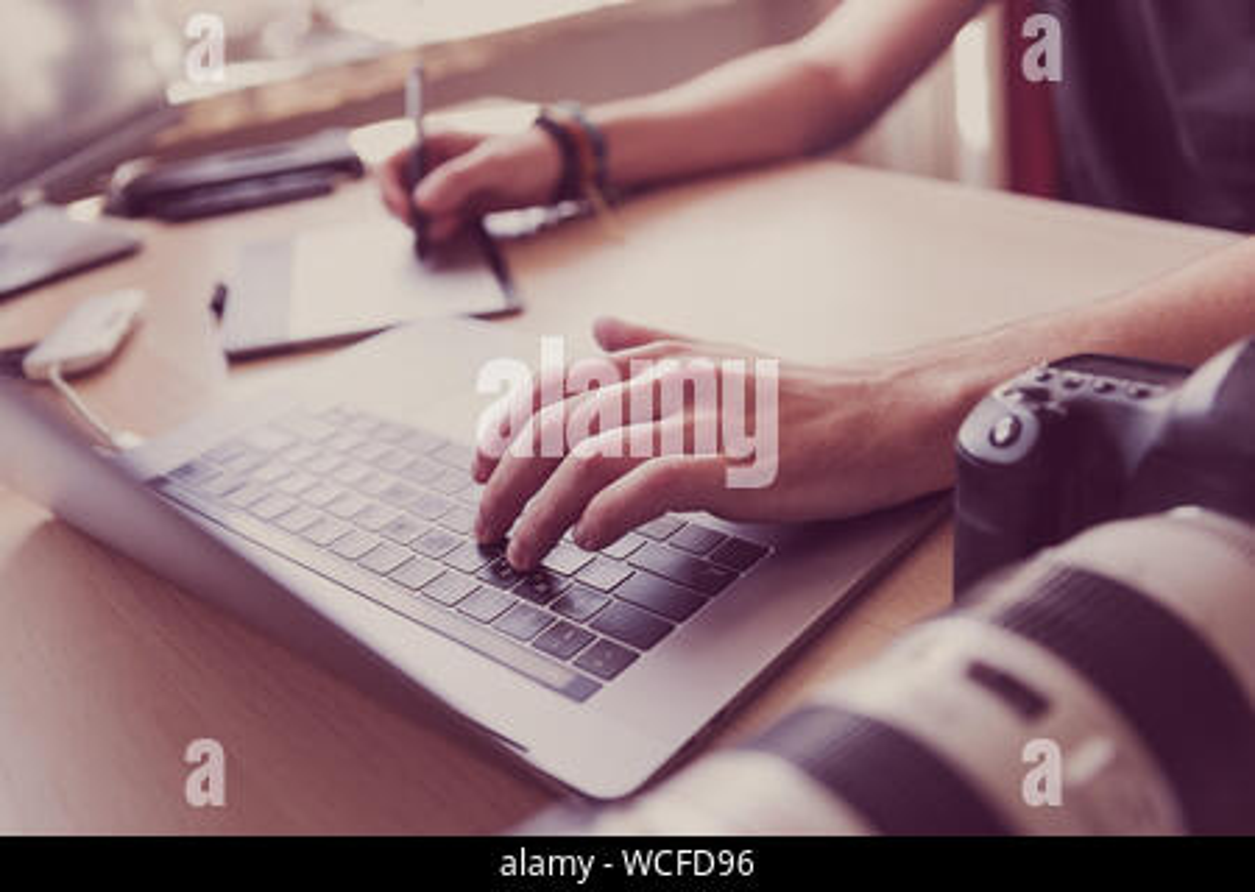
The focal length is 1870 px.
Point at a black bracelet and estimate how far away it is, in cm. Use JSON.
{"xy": [595, 146], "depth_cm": 106.4}
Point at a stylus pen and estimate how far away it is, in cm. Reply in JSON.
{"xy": [416, 154], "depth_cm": 103.0}
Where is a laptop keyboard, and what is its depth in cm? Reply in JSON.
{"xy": [436, 558], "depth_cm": 74.1}
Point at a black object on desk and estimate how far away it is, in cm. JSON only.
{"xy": [235, 179], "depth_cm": 117.0}
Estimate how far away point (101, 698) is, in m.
0.705
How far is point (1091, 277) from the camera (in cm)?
90.8
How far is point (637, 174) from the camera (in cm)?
108.2
